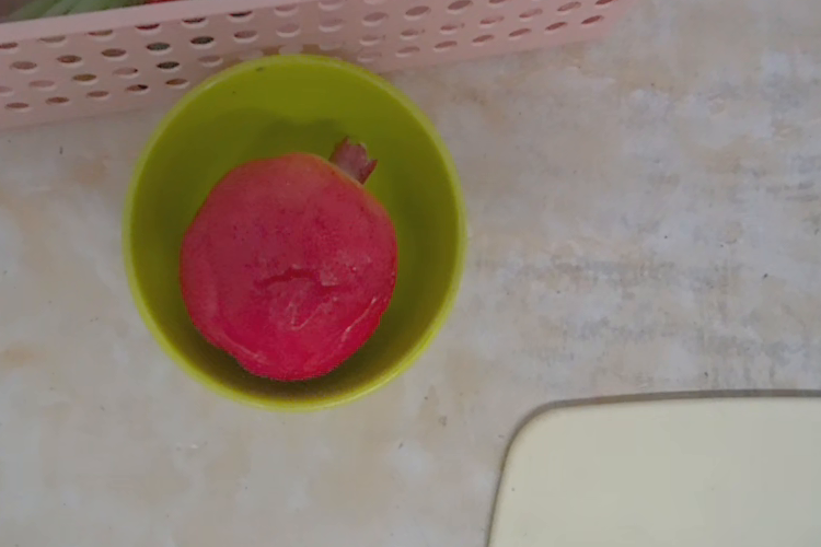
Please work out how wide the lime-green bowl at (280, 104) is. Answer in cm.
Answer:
11.0
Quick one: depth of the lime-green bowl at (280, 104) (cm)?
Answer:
25.9
